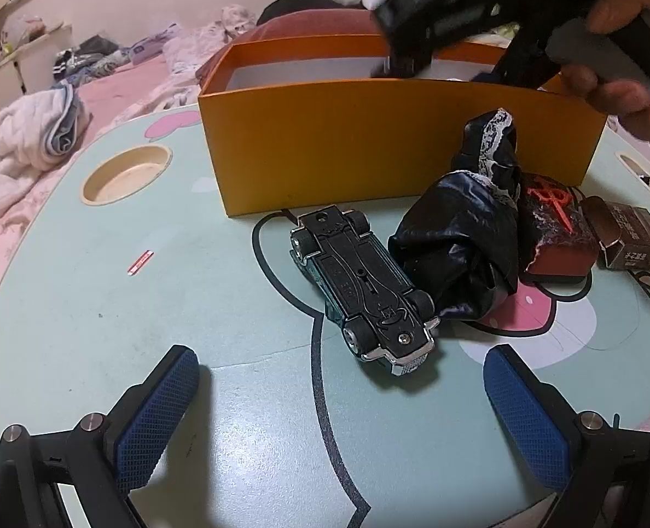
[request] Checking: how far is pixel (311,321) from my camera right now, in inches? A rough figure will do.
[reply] 5 in
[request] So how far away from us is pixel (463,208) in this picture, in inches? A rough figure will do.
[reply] 4 in
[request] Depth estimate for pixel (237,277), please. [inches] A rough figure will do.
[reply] 6 in
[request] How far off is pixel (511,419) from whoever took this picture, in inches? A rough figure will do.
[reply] 3 in
